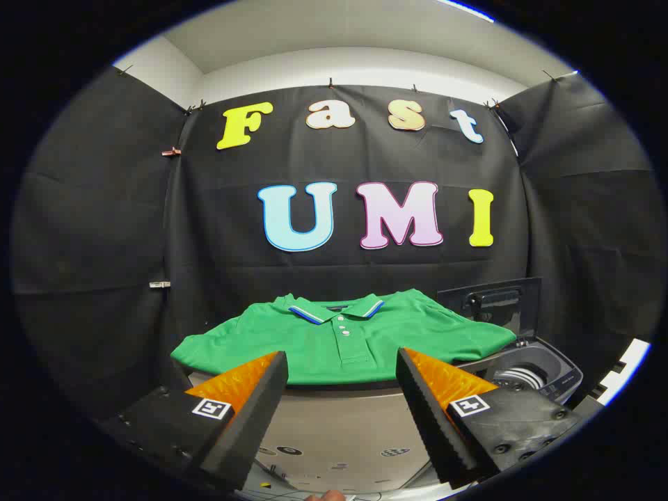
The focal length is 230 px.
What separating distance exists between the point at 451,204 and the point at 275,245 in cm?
80.6

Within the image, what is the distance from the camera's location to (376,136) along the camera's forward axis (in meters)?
0.925

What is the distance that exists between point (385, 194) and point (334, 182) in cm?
22.6

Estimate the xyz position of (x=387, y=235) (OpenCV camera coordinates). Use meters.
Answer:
(0.225, -0.073, 0.935)

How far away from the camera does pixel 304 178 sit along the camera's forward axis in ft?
3.015

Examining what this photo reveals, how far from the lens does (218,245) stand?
35.58 inches

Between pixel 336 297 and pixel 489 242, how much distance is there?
78.5 centimetres

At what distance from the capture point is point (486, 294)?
47.1cm

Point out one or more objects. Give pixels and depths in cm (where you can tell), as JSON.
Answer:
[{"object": "green polo shirt", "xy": [344, 337], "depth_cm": 28.7}, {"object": "white-edged strip", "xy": [631, 361]}, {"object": "floor", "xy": [337, 451]}, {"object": "table", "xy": [337, 392]}, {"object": "small grey washing machine", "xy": [536, 372]}]

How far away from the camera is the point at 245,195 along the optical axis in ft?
2.976

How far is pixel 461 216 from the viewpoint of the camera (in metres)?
0.920

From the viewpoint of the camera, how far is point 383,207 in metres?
0.933

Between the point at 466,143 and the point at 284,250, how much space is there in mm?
1097

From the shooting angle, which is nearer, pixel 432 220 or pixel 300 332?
pixel 300 332

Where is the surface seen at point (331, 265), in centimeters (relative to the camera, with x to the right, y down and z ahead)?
(-1.0, 7.0, 93.1)

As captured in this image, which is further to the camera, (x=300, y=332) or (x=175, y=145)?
(x=175, y=145)

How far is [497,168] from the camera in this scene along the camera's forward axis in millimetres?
907
